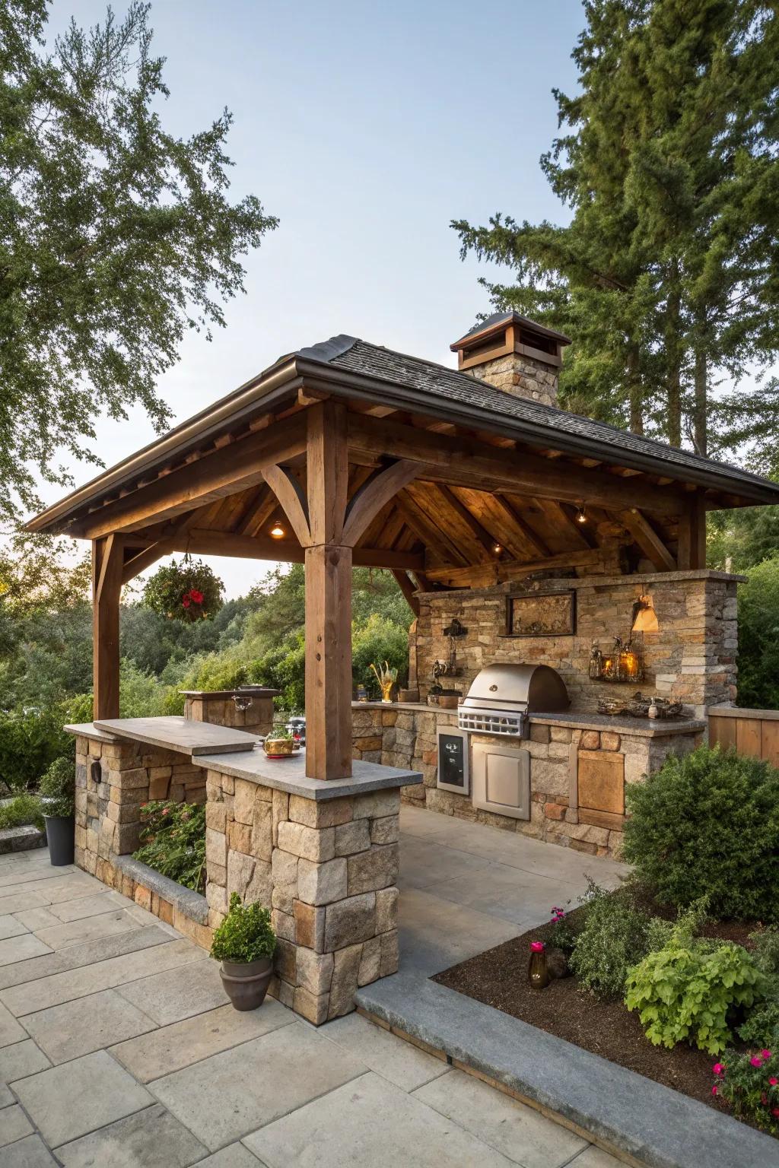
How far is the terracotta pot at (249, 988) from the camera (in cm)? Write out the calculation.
Opposite edges: (246, 962), (246, 1011)
Real size ~ 22.5 cm
Apparent size = 1011 - 962 = 49 px
Focal length ~ 680 px
Distance from the camera = focal length * real size / apparent size = 680 * 22.5 / 49 = 312.2 cm
